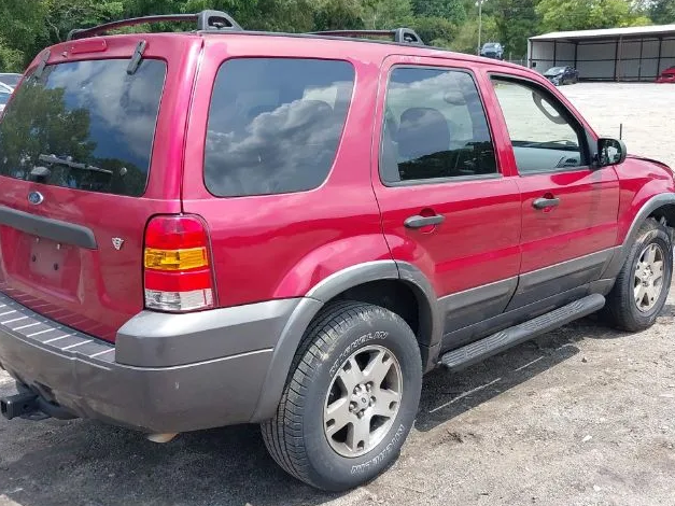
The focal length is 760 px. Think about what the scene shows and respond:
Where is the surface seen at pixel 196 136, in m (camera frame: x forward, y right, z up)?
(2.86, -0.52, 0.43)

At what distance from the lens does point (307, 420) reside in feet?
10.2

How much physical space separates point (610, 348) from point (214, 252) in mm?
3402

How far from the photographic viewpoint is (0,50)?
125 ft

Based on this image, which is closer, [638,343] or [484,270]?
[484,270]

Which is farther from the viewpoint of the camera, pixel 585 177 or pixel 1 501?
pixel 585 177

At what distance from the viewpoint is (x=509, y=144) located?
4.12 m

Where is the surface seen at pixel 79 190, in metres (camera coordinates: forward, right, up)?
(3.10, -1.04, 0.25)

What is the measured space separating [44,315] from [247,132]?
1.22 m

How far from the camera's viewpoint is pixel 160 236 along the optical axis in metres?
2.77

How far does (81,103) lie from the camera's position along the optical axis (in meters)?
3.27

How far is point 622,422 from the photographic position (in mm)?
4052

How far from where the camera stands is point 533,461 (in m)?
3.66

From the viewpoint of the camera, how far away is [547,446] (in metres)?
3.81

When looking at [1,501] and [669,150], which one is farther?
[669,150]

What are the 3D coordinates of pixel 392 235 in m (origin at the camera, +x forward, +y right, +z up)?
(3.41, 0.25, 0.08)

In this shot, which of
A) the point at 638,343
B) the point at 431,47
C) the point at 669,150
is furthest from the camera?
the point at 669,150

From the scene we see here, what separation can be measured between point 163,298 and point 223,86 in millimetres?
852

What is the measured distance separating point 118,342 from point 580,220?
2.91 meters

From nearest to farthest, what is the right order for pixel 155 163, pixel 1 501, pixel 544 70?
1. pixel 155 163
2. pixel 1 501
3. pixel 544 70

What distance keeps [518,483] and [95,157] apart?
234cm

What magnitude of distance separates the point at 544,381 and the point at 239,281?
2517mm

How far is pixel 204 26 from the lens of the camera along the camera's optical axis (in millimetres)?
3129
